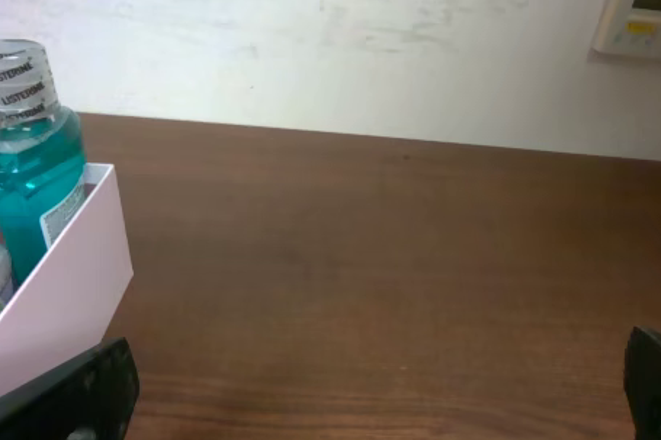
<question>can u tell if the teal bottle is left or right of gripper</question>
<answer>Left!</answer>
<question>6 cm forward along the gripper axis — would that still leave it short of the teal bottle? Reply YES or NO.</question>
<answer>YES</answer>
